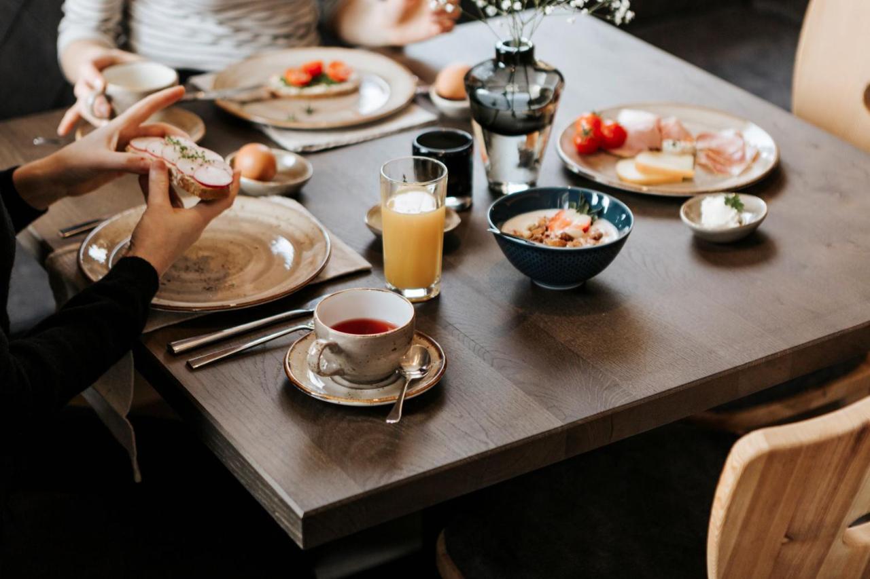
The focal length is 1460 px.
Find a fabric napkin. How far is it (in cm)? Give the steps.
Pixel: (124, 371)
Edge pixels: (81, 395), (340, 241)
Apparent size = sqrt((340 - 81)^2 + (395 - 241)^2) = 301 px
Actual size: about 32.4 cm
Distance = focal length * actual size / apparent size = 1460 * 32.4 / 301 = 157.2 cm
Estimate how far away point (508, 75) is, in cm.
171.7
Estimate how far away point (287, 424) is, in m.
1.360
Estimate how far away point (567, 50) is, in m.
2.219
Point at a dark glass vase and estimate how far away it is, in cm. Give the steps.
Pixel: (512, 113)
Edge pixels: (511, 191), (516, 40)
Apparent size = sqrt((516 - 511)^2 + (191 - 40)^2) = 151 px
Actual size: about 17.9 cm
Distance = focal length * actual size / apparent size = 1460 * 17.9 / 151 = 173.1 cm
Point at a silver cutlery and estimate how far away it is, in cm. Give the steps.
Pixel: (239, 328)
Edge pixels: (170, 349), (323, 297)
Apparent size = sqrt((323 - 170)^2 + (349 - 297)^2) = 162 px
Actual size: about 16.3 cm
Distance = focal length * actual size / apparent size = 1460 * 16.3 / 162 = 146.9 cm
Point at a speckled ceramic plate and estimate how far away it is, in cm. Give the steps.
Pixel: (224, 256)
Edge pixels: (78, 263), (329, 251)
Apparent size = sqrt((329 - 78)^2 + (263 - 251)^2) = 251 px
Actual size: about 27.6 cm
Distance = focal length * actual size / apparent size = 1460 * 27.6 / 251 = 160.5 cm
